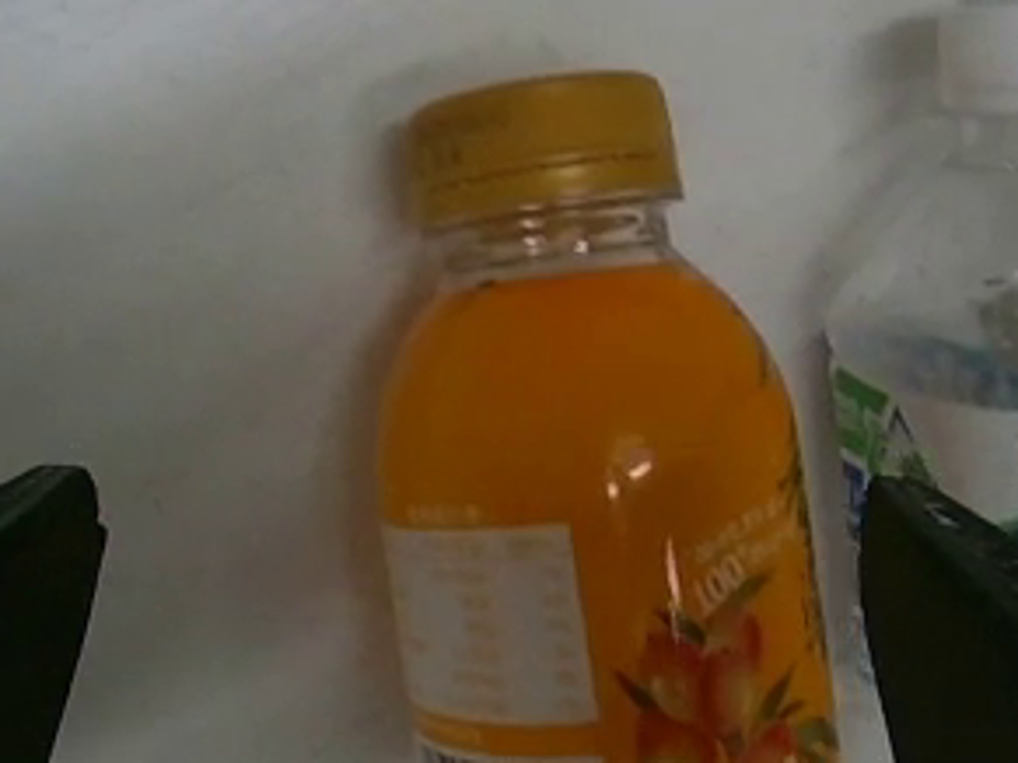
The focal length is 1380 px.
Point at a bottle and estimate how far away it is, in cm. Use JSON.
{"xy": [596, 512], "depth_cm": 17.9}
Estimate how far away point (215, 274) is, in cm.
21.5
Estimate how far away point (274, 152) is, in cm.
21.4
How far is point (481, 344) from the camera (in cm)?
18.9
